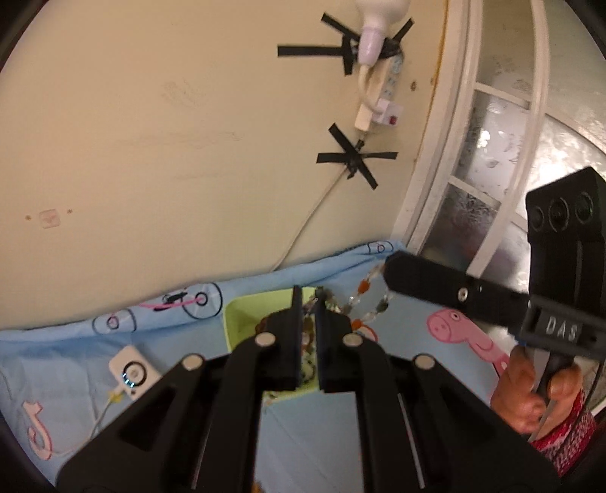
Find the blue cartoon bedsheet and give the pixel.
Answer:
(68, 341)

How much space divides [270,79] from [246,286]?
0.319 meters

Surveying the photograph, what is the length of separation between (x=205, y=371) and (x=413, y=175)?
2.092ft

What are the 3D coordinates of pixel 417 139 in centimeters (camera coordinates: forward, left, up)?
(50.5, -28.5, 25.7)

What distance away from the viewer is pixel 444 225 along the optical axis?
579mm

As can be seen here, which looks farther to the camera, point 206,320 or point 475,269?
point 475,269

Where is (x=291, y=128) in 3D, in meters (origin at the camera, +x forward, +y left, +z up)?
(0.309, 0.020, 0.162)

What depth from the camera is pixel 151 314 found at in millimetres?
279

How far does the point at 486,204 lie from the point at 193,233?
0.644 metres

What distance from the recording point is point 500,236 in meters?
0.405

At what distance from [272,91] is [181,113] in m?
0.120

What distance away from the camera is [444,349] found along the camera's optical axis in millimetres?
355

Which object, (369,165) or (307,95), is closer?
(307,95)

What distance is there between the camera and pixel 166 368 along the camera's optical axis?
0.819ft

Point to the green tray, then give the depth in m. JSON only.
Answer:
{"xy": [237, 316], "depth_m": 0.336}

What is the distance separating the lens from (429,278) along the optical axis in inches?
4.10

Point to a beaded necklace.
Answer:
(361, 299)

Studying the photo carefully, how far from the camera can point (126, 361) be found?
224 millimetres

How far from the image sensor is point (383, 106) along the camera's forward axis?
29.3 cm

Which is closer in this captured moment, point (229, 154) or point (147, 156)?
point (147, 156)
